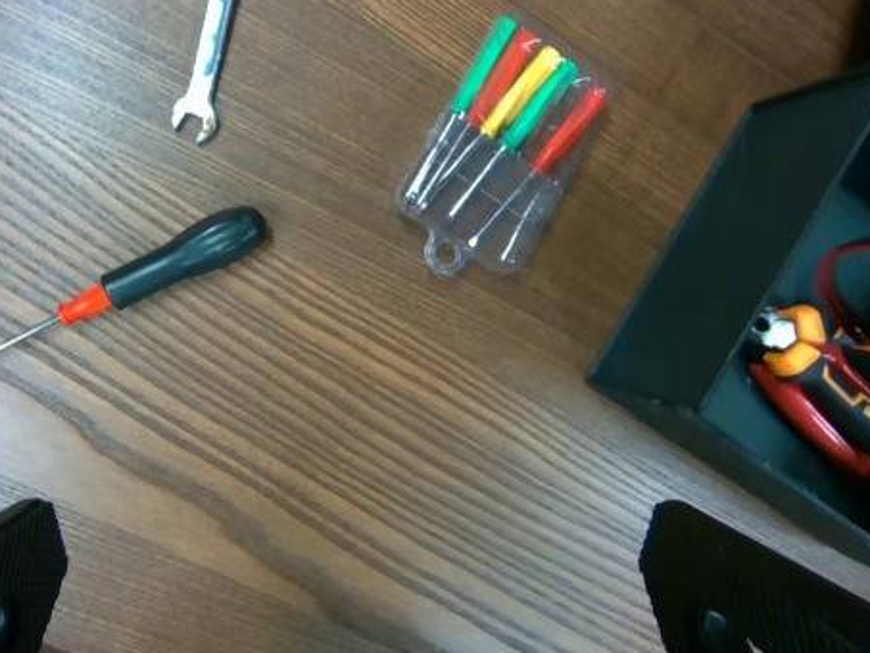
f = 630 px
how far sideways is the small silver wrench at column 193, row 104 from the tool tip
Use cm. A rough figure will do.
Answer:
From here, 8 centimeters left.
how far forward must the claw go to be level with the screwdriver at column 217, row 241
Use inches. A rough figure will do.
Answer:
7 inches or so.
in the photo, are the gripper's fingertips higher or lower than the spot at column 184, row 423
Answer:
The gripper's fingertips are lower in the photo.
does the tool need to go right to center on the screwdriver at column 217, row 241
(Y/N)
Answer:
N.
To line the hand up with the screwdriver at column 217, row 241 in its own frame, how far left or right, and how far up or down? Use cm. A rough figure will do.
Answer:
It's 6 centimeters left and 2 centimeters down.
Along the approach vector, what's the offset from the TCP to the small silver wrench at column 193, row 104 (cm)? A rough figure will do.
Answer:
Roughly 22 centimeters ahead of the tips.
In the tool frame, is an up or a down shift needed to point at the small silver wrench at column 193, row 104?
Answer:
Move the gripper up.
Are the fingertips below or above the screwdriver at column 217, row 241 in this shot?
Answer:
The fingertips appear below the screwdriver at column 217, row 241 in the shot.
